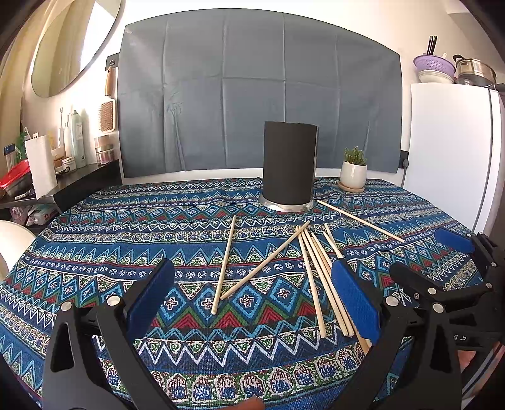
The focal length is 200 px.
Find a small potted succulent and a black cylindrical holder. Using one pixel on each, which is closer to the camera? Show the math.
Small potted succulent: at (353, 172), depth ≈ 46.9 cm
Black cylindrical holder: at (290, 144), depth ≈ 32.0 cm
Compare the depths: 32.0 < 46.9
Closer to the camera: black cylindrical holder
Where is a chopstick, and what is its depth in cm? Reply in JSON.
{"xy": [232, 226], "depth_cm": 29.5}
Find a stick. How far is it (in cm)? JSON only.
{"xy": [276, 252], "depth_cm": 23.8}
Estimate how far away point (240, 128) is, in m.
0.597
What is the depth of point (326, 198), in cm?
42.5
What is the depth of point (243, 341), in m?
0.130
